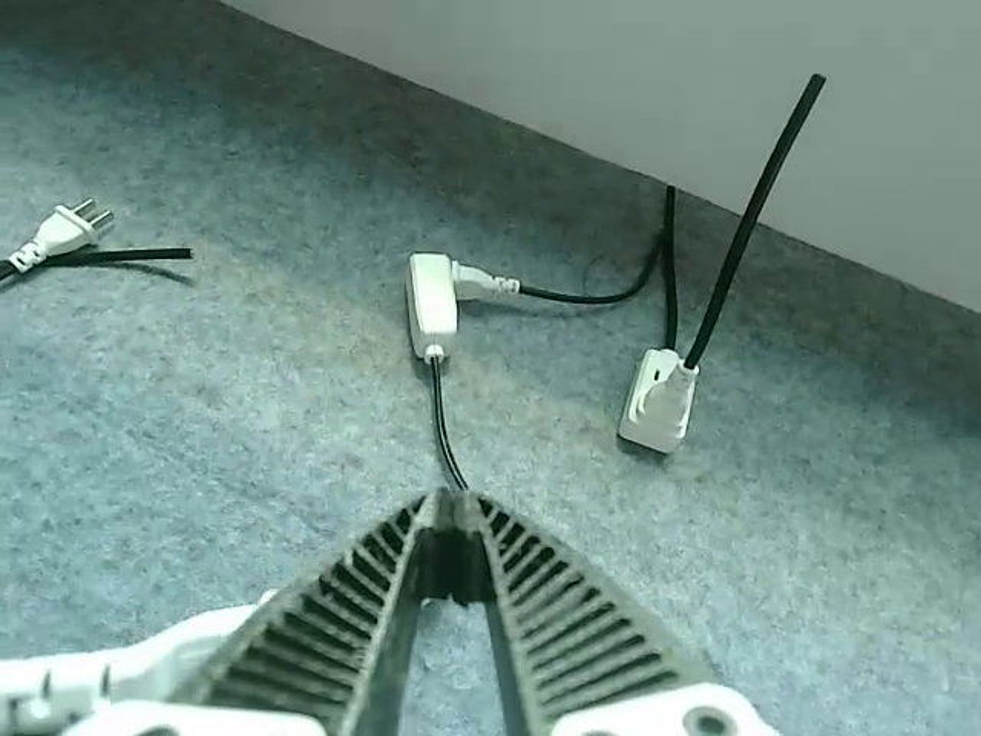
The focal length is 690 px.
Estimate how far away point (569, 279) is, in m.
0.42
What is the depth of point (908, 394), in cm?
40.5
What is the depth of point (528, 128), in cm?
48.2
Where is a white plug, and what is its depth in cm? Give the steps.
Position in the image: (662, 391)
Edges: (646, 447), (677, 354)
Size in the image = sqrt((677 - 646)^2 + (447 - 354)^2) = 98 px
Real size ≈ 5.1 cm
Distance from the camera = focal length * real size / size in the image = 690 * 5.1 / 98 = 35.9 cm
